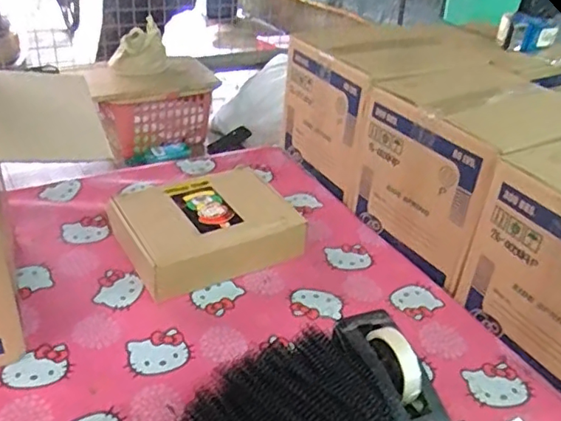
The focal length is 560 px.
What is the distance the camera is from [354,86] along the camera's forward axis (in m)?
1.020

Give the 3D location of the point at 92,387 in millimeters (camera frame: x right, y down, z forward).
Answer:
(-234, 220, 702)

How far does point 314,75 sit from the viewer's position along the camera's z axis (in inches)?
44.23

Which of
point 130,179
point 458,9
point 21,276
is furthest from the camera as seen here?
point 458,9

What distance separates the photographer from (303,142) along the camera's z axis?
1197 millimetres

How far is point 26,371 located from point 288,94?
759 millimetres

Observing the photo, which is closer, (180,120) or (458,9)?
(180,120)

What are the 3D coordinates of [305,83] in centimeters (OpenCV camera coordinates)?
(5.2, -26.1, 115.1)

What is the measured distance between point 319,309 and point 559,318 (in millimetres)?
331

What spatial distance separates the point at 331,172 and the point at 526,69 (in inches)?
16.99

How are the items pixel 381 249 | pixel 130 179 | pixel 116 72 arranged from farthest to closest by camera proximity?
pixel 116 72 → pixel 130 179 → pixel 381 249

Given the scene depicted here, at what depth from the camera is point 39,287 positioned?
0.854m

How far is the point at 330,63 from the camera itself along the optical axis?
107.0 cm

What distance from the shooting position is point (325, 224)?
104.8 centimetres

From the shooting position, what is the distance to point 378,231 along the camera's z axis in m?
1.043

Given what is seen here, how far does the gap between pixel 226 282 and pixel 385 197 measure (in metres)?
0.324

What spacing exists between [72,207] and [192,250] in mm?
325

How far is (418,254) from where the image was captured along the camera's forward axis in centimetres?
97.4

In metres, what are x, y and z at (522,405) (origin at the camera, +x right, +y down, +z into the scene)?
(0.315, 0.254, 0.730)

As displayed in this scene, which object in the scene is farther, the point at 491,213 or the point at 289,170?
the point at 289,170

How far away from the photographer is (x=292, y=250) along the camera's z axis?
36.28 inches

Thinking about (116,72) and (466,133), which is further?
(116,72)

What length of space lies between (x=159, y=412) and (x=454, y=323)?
0.445 meters
